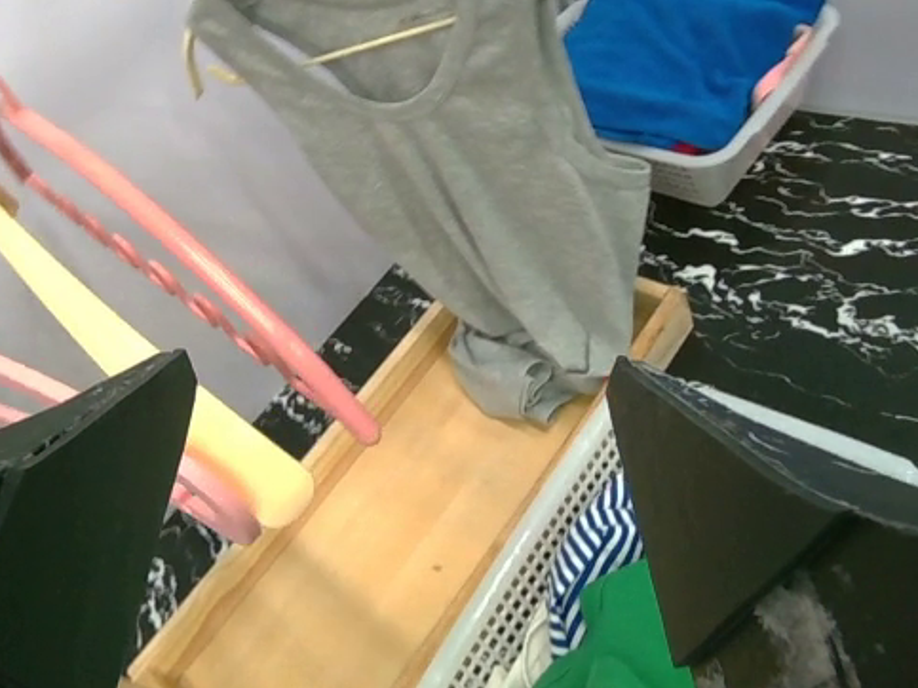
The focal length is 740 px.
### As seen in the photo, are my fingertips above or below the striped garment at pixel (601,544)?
Above.

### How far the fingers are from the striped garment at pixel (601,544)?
16.0 in.

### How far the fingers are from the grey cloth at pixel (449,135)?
16.5 in.

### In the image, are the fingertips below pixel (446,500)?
No.

